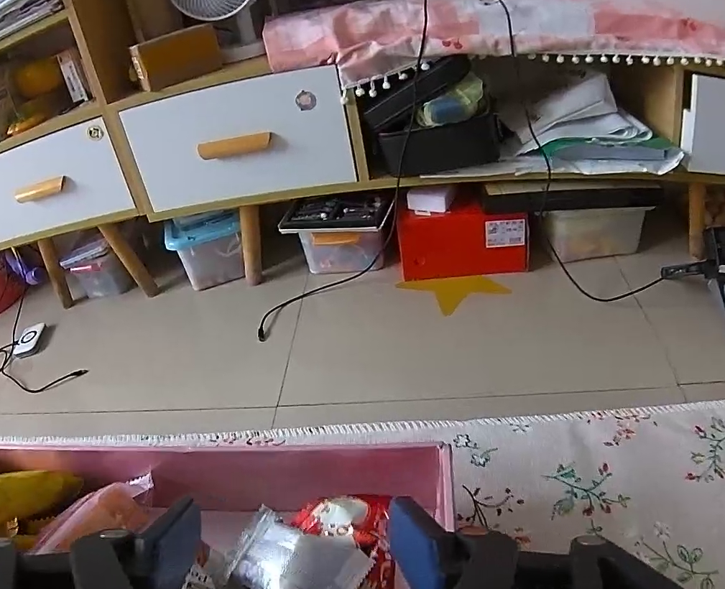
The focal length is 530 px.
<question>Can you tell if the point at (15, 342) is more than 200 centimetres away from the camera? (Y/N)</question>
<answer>N</answer>
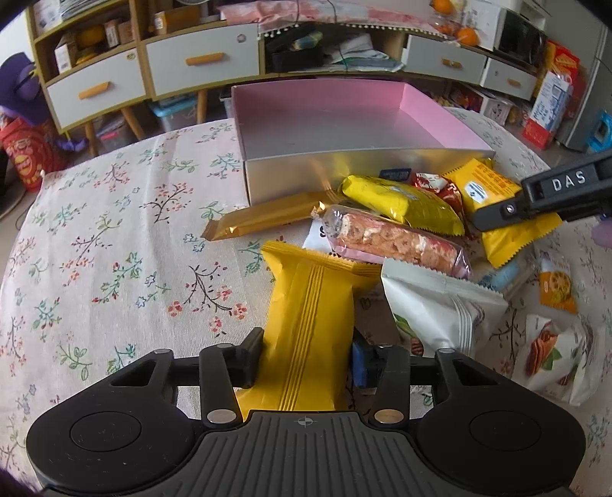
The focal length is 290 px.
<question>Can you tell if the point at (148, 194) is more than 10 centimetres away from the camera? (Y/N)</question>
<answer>Y</answer>
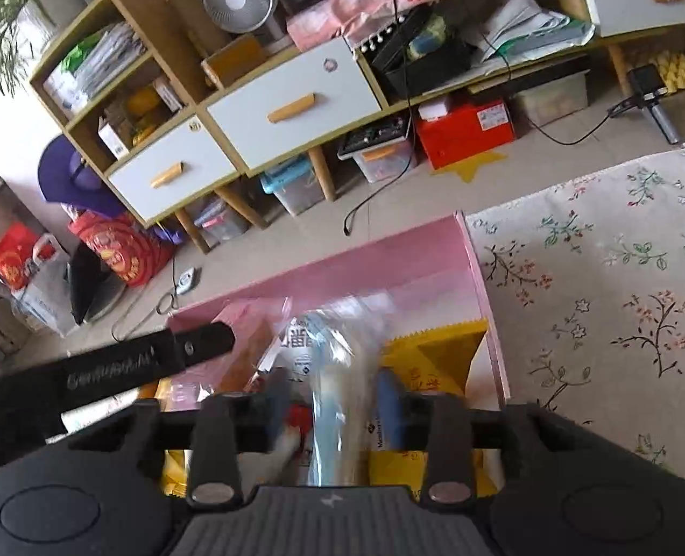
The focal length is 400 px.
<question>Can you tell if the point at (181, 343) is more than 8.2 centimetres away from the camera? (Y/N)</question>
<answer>Y</answer>
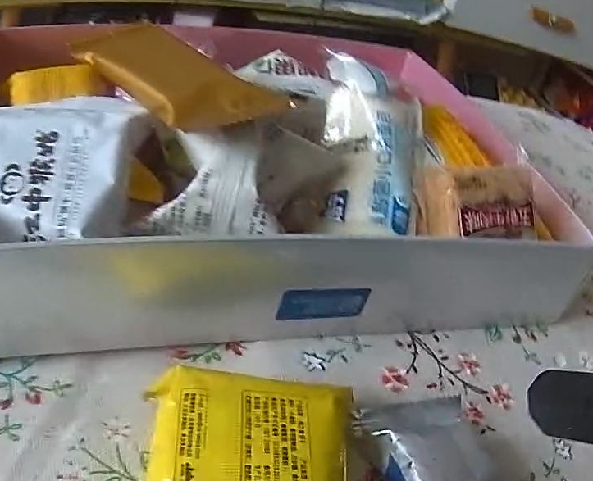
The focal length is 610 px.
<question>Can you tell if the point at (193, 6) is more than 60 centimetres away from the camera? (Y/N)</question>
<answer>Y</answer>
